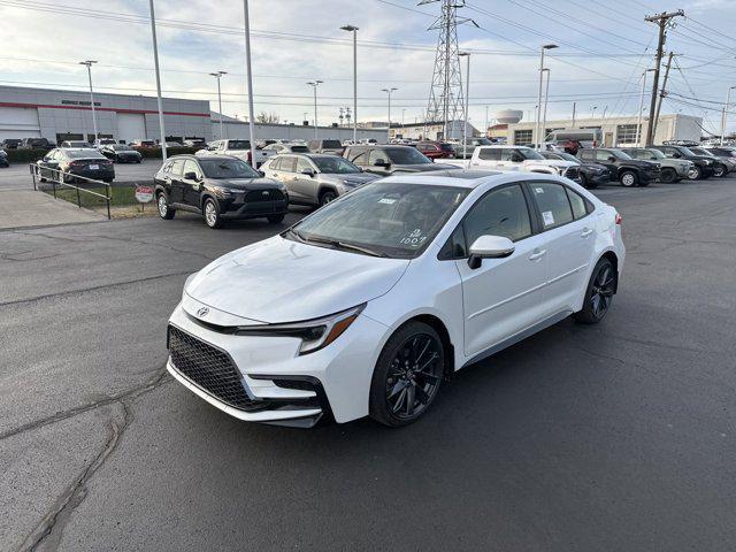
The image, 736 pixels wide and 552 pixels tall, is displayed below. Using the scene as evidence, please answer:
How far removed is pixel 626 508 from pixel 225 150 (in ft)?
105

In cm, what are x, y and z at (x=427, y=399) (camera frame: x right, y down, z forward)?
(40, 83, 373)

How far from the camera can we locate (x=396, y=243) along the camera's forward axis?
13.1ft

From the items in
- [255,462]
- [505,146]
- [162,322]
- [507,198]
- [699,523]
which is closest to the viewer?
[699,523]

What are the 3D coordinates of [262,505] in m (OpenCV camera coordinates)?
(-0.54, 1.18, 2.85)

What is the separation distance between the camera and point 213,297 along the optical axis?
3510 mm

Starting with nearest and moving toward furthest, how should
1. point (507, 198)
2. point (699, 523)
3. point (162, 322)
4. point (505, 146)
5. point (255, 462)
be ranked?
point (699, 523) → point (255, 462) → point (507, 198) → point (162, 322) → point (505, 146)

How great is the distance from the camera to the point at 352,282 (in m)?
3.37

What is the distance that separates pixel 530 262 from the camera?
4.43 meters

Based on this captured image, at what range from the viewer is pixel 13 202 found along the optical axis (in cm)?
1714

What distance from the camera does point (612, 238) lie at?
5.62 meters

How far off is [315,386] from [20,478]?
1718 millimetres

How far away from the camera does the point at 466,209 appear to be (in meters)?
4.07

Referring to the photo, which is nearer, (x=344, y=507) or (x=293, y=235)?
(x=344, y=507)

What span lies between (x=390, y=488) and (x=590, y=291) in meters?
3.29

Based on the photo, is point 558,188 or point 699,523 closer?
point 699,523

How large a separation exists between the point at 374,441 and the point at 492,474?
2.46ft

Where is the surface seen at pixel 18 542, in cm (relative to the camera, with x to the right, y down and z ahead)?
(-164, 125, 260)

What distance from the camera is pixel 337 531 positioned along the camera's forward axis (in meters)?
2.67

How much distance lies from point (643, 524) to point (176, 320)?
294 centimetres

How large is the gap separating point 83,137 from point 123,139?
7039 millimetres

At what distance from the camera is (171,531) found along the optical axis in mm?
2666
